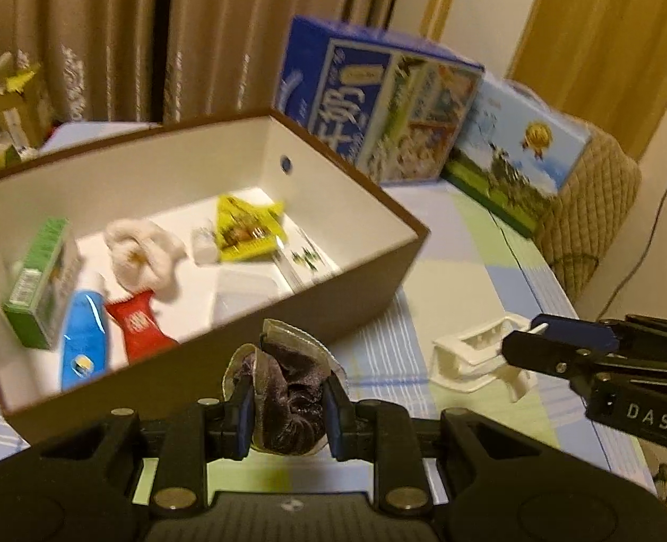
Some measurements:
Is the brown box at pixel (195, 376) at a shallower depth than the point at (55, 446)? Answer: No
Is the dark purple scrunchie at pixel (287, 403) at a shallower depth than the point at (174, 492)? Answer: No
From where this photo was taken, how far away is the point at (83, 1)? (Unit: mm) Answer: It's 987 millimeters away.
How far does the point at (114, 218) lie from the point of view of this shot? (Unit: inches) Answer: Looks like 15 inches.
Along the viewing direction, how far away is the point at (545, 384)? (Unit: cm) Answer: Maybe 41 centimeters.
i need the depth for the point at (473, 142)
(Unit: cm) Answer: Roughly 62 centimeters.
